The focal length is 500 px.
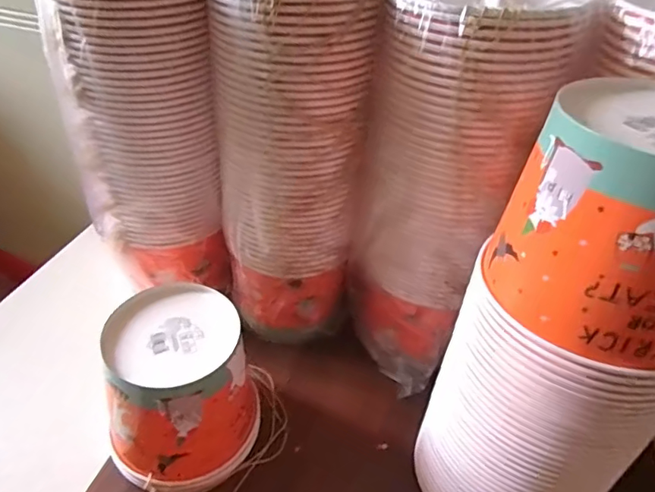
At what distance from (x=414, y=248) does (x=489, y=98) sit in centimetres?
16.4

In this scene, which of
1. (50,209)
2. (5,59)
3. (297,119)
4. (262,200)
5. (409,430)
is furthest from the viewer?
(50,209)

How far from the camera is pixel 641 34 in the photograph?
37.1 cm

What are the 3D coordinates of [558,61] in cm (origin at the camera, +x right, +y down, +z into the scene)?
(17.5, -14.2, 39.3)

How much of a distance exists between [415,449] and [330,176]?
1.023 ft

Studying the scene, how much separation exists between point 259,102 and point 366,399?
0.375 m

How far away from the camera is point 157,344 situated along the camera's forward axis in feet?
1.567

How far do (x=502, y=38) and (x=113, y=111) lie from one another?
37.3 centimetres

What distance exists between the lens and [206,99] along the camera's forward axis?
0.534 metres

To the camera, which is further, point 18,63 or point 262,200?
point 18,63

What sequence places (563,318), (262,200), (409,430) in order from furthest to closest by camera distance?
(409,430) > (262,200) > (563,318)

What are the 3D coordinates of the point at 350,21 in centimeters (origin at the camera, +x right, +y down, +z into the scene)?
(1.9, -19.5, 43.2)

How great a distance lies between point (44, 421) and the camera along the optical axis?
0.583m

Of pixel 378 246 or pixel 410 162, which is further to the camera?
pixel 378 246

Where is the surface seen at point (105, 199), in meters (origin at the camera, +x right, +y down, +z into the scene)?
(-0.264, -0.056, 0.574)

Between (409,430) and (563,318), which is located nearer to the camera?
(563,318)

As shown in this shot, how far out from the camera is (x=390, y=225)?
50.7cm

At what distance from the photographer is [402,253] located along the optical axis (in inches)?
20.61

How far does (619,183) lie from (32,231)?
159.6 centimetres

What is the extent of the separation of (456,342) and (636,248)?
0.659 ft

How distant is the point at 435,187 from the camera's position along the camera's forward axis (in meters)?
0.466

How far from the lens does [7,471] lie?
516 mm

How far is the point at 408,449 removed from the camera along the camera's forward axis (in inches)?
22.51
